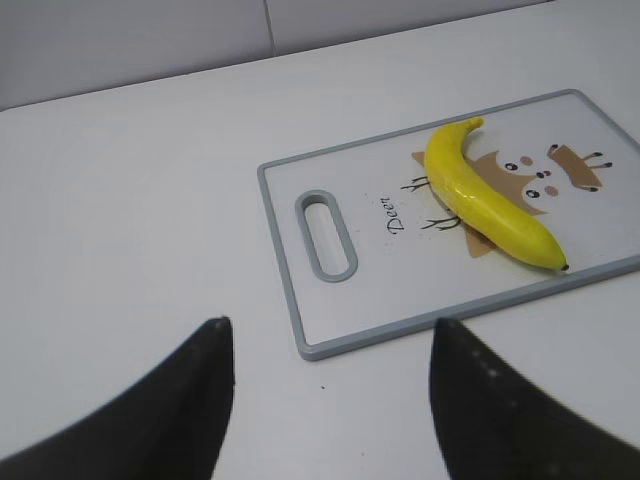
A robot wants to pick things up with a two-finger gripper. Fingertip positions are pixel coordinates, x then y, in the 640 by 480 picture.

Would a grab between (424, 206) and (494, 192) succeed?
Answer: Yes

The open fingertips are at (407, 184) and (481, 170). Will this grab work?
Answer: Yes

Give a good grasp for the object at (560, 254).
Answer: [[421, 212], [504, 193]]

